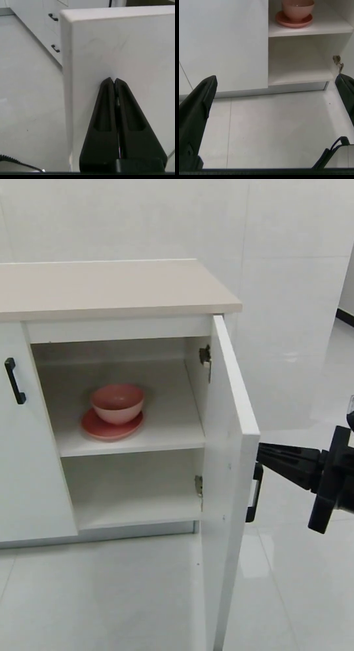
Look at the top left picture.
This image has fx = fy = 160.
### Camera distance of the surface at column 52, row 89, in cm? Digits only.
110.9

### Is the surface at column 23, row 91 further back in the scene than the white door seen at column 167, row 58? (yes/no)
yes

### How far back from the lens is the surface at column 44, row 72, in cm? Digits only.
124.6

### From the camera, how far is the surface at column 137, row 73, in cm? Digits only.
14.2

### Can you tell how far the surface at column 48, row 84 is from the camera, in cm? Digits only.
114.7

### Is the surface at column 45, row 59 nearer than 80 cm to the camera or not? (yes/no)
no

